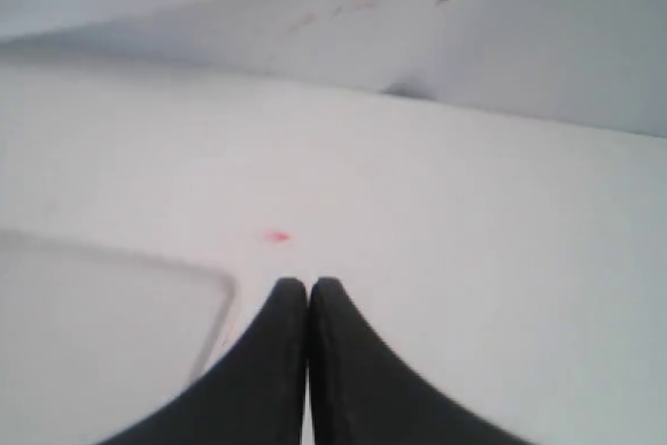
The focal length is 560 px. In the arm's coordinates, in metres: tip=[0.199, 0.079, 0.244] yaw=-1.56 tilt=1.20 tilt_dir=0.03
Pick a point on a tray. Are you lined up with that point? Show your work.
Tray: at (106, 363)
Spot straight below the gripper: below the image
Offset right in the image ≈ -0.147 m
Offset up in the image ≈ 0.160 m
Image right, in the arm's axes = (cos(yaw), sin(yaw)) = (cos(-1.56), sin(-1.56)) = (0.011, -1.000)
Image up, in the arm's axes = (-sin(yaw), cos(yaw)) = (1.000, 0.011)
Move = offset right × image right + offset up × image up = -0.147 × (0.011, -1.000) + 0.160 × (1.000, 0.011) = (0.158, 0.149) m
New position = tip + move = (0.199, 0.079) + (0.158, 0.149) = (0.357, 0.228) m
Distance to move = √(0.158² + 0.149²) = 0.217 m
Lined up (within 0.02 m)? 0.217 ≥ 0.02, so no
